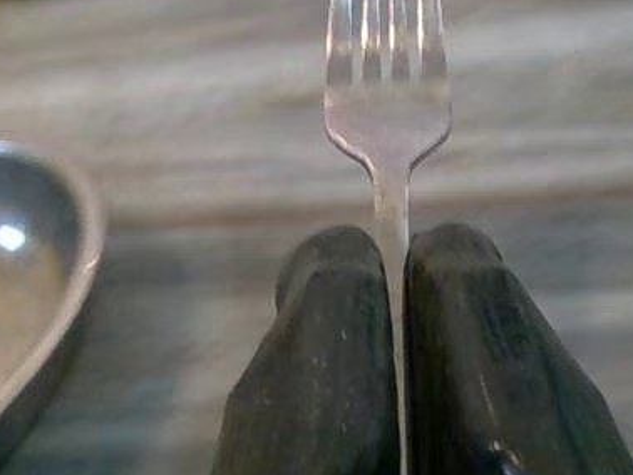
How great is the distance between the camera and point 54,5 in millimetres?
433

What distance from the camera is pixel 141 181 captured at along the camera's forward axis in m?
0.24

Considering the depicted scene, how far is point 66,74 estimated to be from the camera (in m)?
0.34

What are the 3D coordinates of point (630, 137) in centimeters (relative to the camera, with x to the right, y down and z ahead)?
(10.1, -3.2, 21.5)

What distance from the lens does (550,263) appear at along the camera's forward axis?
177mm

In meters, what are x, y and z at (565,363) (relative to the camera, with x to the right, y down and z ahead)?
(0.025, 0.012, 0.066)

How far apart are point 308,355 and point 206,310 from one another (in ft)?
0.39

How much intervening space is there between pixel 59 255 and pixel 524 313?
0.15m

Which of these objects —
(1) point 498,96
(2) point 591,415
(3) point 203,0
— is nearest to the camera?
(2) point 591,415

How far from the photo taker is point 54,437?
0.16m

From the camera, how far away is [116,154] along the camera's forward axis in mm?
261

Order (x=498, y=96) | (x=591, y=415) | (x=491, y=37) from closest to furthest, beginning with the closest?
(x=591, y=415)
(x=498, y=96)
(x=491, y=37)

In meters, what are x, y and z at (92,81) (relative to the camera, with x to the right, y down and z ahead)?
(-0.108, -0.076, 0.327)

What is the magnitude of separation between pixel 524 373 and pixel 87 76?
0.32 meters

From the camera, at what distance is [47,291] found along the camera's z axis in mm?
189

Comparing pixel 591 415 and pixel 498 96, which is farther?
pixel 498 96

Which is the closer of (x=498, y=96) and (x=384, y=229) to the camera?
(x=384, y=229)

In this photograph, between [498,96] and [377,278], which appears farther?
[498,96]

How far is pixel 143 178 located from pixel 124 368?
92 mm

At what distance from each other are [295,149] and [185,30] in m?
0.15

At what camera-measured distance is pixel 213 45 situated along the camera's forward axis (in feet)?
1.10

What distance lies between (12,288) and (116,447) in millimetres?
68

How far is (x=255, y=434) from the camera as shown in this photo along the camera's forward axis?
0.06 metres
